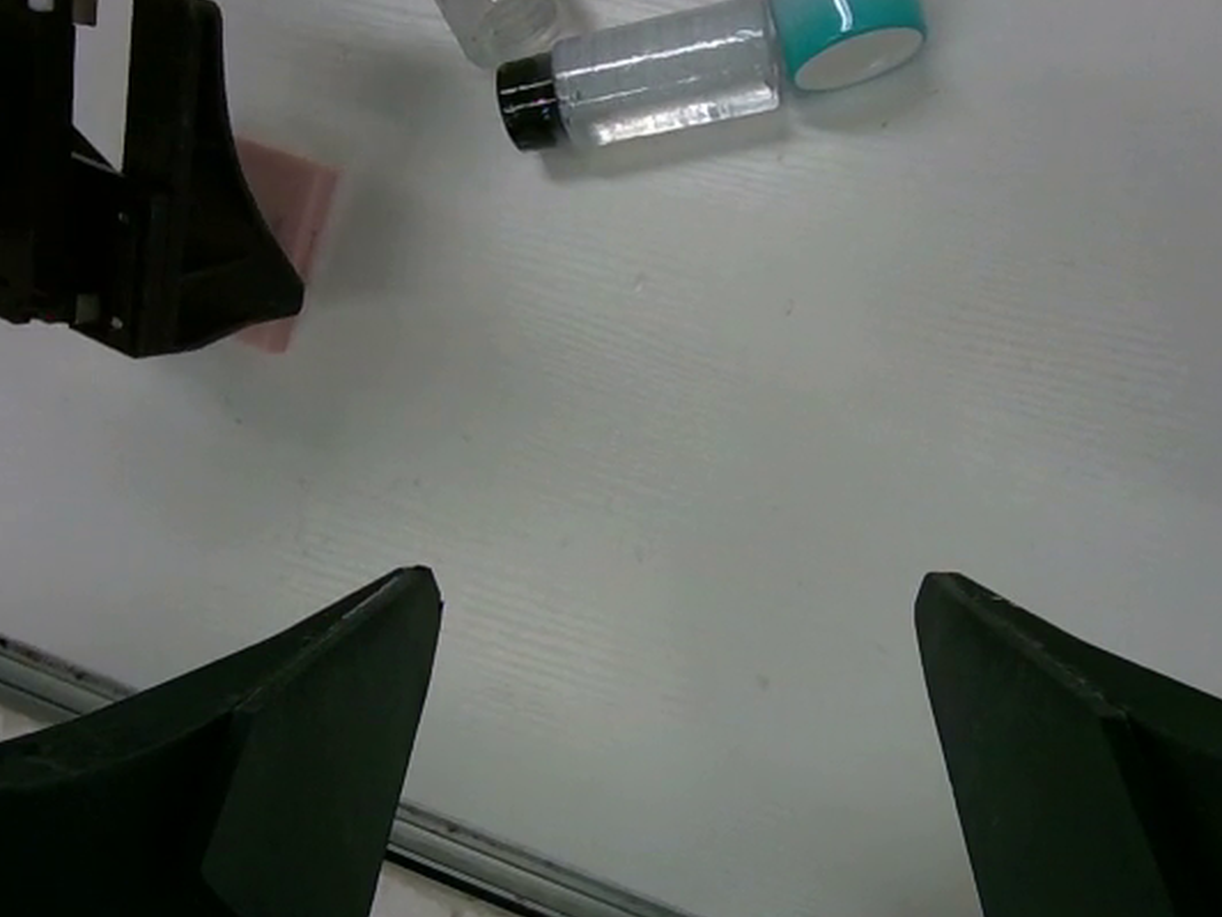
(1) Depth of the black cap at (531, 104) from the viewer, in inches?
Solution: 11.4 in
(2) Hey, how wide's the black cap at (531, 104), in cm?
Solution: 1.8 cm
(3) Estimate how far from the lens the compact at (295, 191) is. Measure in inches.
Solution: 13.3 in
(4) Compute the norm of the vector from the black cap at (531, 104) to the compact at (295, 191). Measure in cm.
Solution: 10.9 cm
